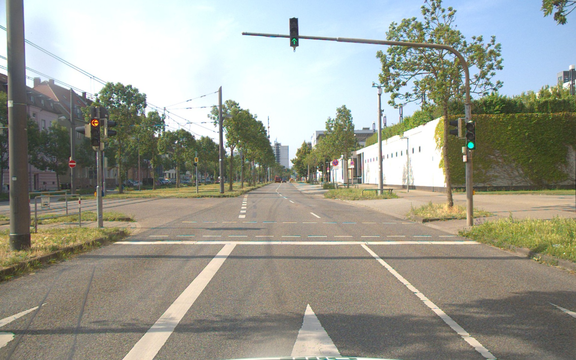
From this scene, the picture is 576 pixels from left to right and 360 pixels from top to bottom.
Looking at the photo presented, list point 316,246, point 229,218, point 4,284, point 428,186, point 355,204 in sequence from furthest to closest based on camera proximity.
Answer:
point 428,186 > point 355,204 > point 229,218 > point 316,246 > point 4,284

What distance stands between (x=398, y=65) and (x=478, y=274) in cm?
1106

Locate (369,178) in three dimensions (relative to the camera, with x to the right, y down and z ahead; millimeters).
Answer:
(11615, 235, 73252)

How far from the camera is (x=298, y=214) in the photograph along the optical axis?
70.0 feet

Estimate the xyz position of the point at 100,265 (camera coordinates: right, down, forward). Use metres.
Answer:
(-3.39, 1.48, 8.55)

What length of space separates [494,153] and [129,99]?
34328 mm

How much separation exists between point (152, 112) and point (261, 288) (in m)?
58.3

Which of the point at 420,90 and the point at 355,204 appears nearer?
the point at 420,90

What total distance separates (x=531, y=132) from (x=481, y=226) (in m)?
27.9

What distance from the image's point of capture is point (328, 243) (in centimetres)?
1155

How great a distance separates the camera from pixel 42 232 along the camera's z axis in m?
12.5

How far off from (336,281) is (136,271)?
10.7 feet

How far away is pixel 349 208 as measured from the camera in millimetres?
25510

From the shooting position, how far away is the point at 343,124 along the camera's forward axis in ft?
164

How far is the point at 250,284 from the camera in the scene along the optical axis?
705 cm

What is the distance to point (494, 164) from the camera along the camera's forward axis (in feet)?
126

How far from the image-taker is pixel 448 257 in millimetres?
9416

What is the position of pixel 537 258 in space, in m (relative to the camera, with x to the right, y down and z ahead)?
(4.62, 1.46, 9.14)

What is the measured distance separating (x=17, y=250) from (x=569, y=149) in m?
40.0

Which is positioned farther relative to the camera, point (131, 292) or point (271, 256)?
point (271, 256)

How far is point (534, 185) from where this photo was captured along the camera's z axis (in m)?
38.4

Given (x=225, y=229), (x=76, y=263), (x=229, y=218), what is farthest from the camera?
(x=229, y=218)

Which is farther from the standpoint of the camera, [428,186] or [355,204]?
[428,186]
